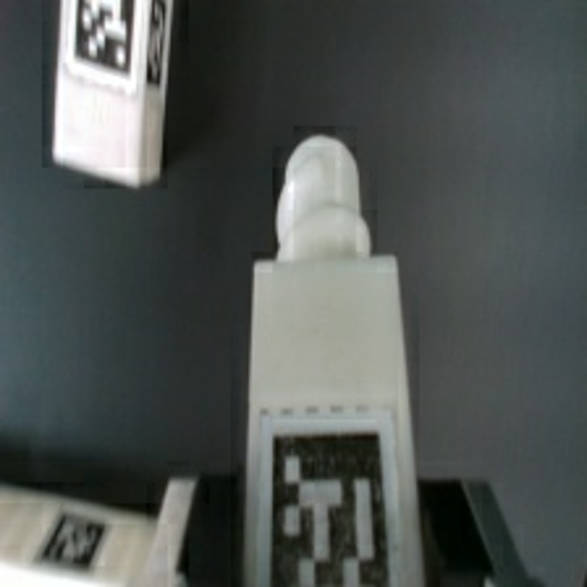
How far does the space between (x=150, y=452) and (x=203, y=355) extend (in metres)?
0.037

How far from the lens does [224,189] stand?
0.600 feet

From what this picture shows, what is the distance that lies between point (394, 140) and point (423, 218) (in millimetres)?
25

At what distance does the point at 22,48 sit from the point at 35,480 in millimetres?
110

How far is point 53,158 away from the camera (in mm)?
177

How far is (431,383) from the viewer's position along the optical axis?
0.200 m

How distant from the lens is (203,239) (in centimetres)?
18.5

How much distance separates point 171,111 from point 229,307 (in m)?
0.054

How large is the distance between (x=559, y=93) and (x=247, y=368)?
15.7cm

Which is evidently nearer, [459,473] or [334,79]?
[334,79]

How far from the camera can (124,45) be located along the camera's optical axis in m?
0.147

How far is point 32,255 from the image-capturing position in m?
0.181

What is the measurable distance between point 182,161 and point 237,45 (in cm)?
3.7

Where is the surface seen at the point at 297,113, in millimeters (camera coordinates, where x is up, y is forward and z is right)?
(43, 180, 0)

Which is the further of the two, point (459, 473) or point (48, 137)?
point (459, 473)

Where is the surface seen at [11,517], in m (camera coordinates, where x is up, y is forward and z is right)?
(-0.056, 0.181, -0.126)

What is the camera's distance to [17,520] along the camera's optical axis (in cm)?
18.1

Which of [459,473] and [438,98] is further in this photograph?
[459,473]

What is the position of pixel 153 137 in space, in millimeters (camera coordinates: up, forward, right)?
(34, 165, -58)

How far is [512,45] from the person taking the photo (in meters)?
0.182

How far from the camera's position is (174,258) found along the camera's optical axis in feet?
0.607
